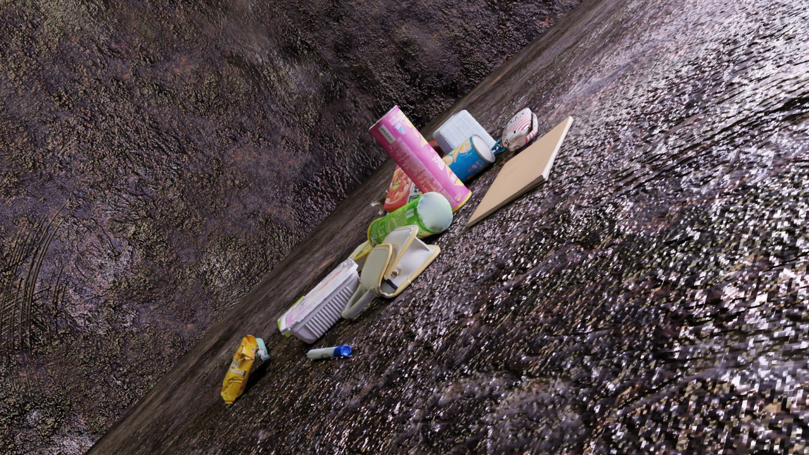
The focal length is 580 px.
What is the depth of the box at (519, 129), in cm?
109.0
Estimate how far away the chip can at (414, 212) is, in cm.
105.1
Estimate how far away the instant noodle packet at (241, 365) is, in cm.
113.0
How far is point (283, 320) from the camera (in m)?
1.27
